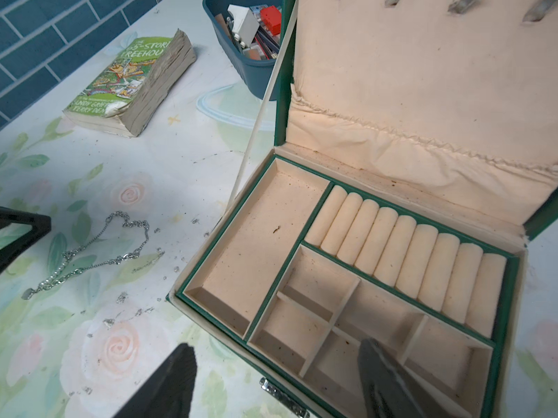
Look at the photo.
### What sign is the book at (115, 106)'s horizontal offset from centre if leftward counts as positive, positive or negative?
positive

### If you kept only the pixel columns with index below width / 2, would the book at (115, 106) still be visible?
yes

